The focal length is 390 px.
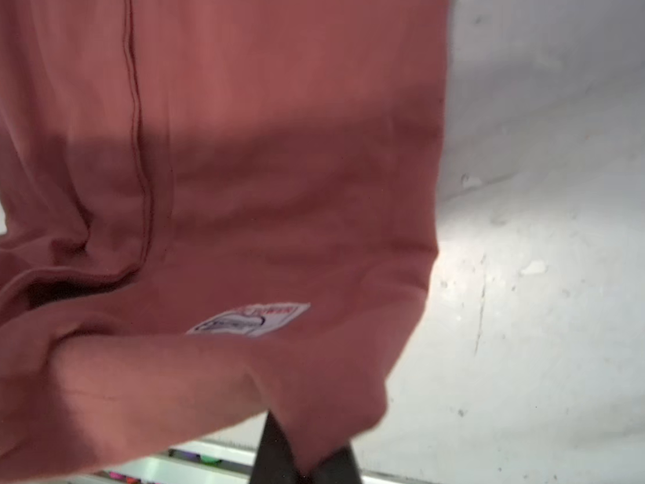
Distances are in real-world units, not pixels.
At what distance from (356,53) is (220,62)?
0.185 feet

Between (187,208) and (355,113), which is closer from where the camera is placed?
(355,113)

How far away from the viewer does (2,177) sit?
19.8cm

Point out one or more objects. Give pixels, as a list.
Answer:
- white printed emblem [249,320]

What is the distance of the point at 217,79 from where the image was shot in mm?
157

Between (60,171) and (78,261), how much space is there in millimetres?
44

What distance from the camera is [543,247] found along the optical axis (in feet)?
0.52

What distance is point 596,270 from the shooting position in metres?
0.16

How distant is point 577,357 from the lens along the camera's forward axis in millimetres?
169

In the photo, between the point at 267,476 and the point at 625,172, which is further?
the point at 625,172

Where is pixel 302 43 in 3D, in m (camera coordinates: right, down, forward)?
(-0.008, -0.074, 0.147)

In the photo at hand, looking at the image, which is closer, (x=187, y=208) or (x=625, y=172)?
(x=625, y=172)

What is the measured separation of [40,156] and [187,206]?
0.08m

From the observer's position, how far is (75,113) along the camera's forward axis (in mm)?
179

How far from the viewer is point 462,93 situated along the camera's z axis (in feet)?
0.48

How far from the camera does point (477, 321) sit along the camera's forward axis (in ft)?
0.57

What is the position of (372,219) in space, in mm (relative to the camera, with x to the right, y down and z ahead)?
(20, -10, 163)
